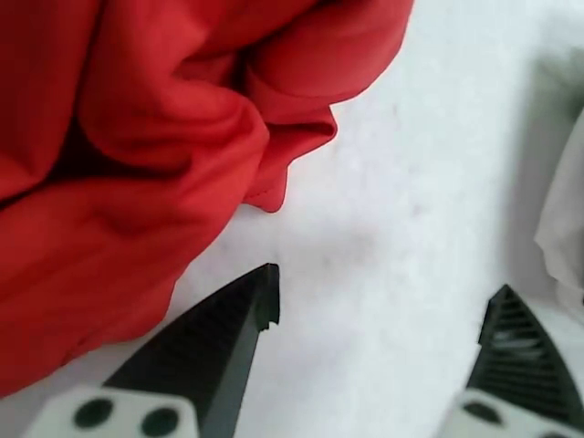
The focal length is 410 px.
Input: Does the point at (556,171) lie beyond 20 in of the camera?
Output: No.
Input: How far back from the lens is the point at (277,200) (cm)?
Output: 16.0 cm.
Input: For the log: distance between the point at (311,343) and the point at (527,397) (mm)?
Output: 84 mm.
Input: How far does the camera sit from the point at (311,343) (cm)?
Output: 15.2 cm.
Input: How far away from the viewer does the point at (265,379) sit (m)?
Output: 0.146 m.
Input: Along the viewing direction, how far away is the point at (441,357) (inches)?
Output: 6.2 in.
